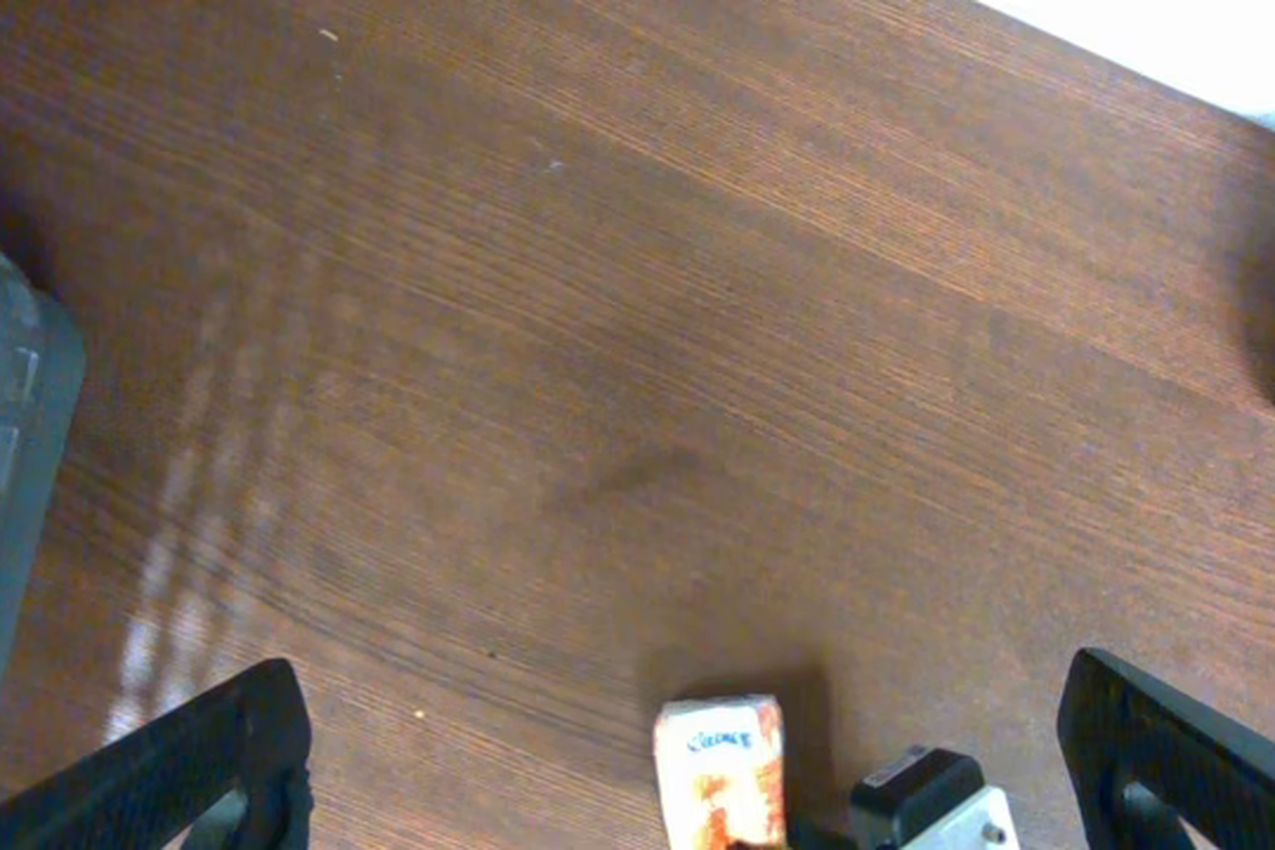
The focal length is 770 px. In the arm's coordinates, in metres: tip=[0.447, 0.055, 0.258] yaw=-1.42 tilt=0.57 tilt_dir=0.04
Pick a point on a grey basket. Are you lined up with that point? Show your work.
Grey basket: at (8, 350)
Spot straight below the gripper: (646, 563)
Error right in the image: about -0.248 m
Error up in the image: about 0.084 m
Image right, in the arm's axes = (cos(yaw), sin(yaw)) = (cos(-1.42), sin(-1.42)) = (0.150, -0.989)
Image up, in the arm's axes = (-sin(yaw), cos(yaw)) = (0.989, 0.150)
Move = error right * image right + error up * image up = -0.248 * (0.150, -0.989) + 0.084 * (0.989, 0.150) = (0.046, 0.258) m
Target = tip + move = (0.447, 0.055) + (0.046, 0.258) = (0.493, 0.313) m
Distance to move = sqrt(0.046^2 + 0.258^2) = 0.262 m
Lined up (within 0.02 m)? 0.262 >= 0.02, so no
